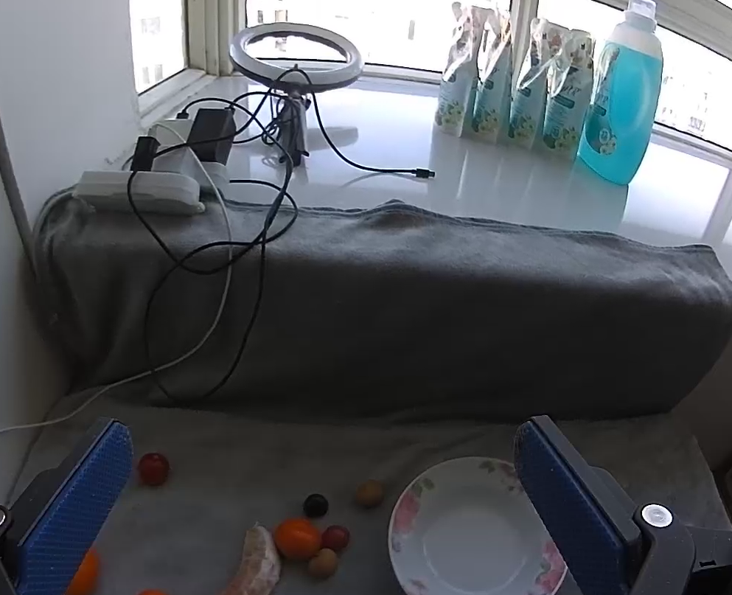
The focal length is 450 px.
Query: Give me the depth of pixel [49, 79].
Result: 35.2cm.
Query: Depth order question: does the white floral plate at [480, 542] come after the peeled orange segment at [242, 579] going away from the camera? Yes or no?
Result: Yes.
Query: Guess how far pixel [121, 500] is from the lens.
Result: Close to 37.0cm.
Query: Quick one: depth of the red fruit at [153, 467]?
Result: The red fruit at [153, 467] sits about 38.7cm away.
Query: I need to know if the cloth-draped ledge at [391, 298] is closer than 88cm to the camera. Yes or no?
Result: Yes.
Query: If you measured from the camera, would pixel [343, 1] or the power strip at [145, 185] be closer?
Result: The power strip at [145, 185] is in front.
